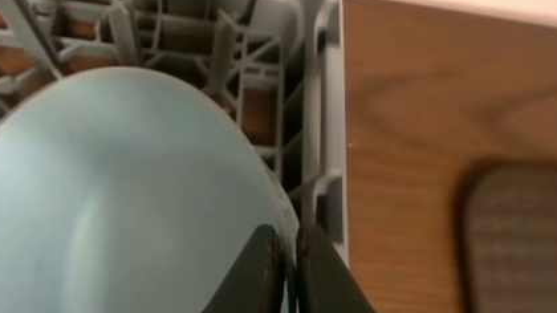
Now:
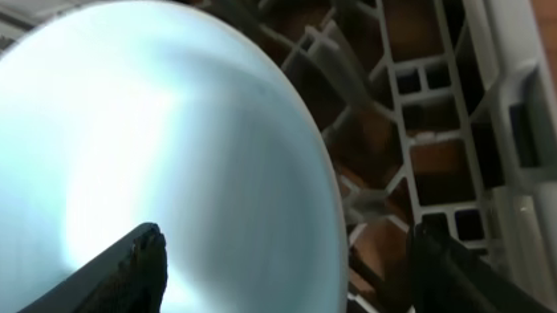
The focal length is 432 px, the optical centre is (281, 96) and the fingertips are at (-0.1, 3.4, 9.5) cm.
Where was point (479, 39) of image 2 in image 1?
[308, 147]
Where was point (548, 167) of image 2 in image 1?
[333, 237]
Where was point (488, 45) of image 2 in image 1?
[316, 154]
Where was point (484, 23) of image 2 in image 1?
[317, 140]
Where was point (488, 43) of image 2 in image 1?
[317, 153]
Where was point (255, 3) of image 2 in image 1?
[144, 61]
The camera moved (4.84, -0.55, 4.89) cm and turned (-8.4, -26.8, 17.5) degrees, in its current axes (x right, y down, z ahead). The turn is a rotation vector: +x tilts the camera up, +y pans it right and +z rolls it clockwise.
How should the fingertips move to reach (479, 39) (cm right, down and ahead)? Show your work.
Match in image 1: (308, 147)
Lens distortion: small
Without the rotation = (308, 147) rotated by (8.4, 26.8, -17.5) degrees = (537, 40)
Shift in x = 537 - 479 = 58 px
Pixels from centre = 537 - 281 = 256 px
Depth = (focal length * move right - pixels from centre * move ahead) / shift = (432 * 4.84 - 256 * 4.89) / 58 = (2090.88 - 1251.84) / 58 = 839.04 / 58 = 14.5 cm
Right of the camera = (x - centre x) * depth / focal length = (479 - 281) * 14.5 / 432 = 6.6 cm
Down from the camera = (y - centre y) * depth / focal length = (39 - 96) * 14.5 / 432 = -1.9 cm
From the fingertips = (right, down, depth) - fingertips = (6.6, -1.9, 14.5) - (-0.1, 3.4, 9.5) = (6.7, -5.3, 5.0) cm
Is that point where the fingertips would close? no
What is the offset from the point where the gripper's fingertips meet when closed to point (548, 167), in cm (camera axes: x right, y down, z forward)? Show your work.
Match in image 1: (333, 237)
Lens distortion: small
Without the rotation = (333, 237) rotated by (8.4, 26.8, -17.5) degrees = (600, 131)
Shift in x = 600 - 548 = 52 px
Pixels from centre = 600 - 281 = 319 px
Depth = (focal length * move right - pixels from centre * move ahead) / shift = (432 * 4.84 - 319 * 4.89) / 52 = (2090.88 - 1559.91) / 52 = 530.97 / 52 = 10.2 cm
Right of the camera = (x - centre x) * depth / focal length = (548 - 281) * 10.2 / 432 = 6.3 cm
Down from the camera = (y - centre y) * depth / focal length = (167 - 96) * 10.2 / 432 = 1.7 cm
From the fingertips = (right, down, depth) - fingertips = (6.3, 1.7, 10.2) - (-0.1, 3.4, 9.5) = (6.4, -1.7, 0.7) cm
Is that point where the fingertips would close? no
